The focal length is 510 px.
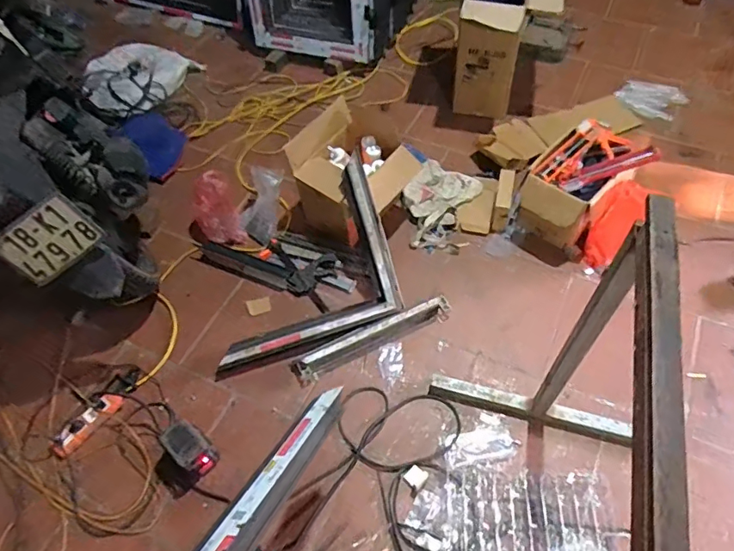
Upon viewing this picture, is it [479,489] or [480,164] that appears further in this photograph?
[480,164]

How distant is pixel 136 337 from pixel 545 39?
2.016 meters

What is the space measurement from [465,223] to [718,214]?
910mm

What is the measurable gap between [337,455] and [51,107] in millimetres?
1281

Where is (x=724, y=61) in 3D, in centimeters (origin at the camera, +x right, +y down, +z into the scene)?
(162.3, -97.1, 219.2)

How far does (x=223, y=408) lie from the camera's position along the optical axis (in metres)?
1.474

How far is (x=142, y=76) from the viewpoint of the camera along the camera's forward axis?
2.336 meters

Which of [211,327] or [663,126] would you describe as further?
[663,126]

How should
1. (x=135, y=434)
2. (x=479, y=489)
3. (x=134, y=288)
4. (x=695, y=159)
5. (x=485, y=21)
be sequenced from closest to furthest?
(x=479, y=489)
(x=135, y=434)
(x=134, y=288)
(x=485, y=21)
(x=695, y=159)

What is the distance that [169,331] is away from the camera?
5.303 ft

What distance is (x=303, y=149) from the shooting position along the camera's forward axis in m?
1.643

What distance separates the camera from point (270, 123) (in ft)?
7.228

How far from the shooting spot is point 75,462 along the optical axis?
4.506 ft

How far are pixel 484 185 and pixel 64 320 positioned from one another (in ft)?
4.784

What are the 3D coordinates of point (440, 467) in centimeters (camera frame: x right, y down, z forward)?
(19.5, 50.5, 132.4)

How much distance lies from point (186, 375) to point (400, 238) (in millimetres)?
816

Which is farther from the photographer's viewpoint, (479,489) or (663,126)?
(663,126)

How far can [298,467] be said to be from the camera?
916 mm

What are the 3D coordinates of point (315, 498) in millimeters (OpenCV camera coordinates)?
(-129, 568, 1298)

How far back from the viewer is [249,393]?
148.2 cm

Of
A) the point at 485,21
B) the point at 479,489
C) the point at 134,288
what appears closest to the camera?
the point at 479,489

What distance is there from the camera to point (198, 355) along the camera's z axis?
5.124 ft

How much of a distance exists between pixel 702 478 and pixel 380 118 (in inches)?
56.19
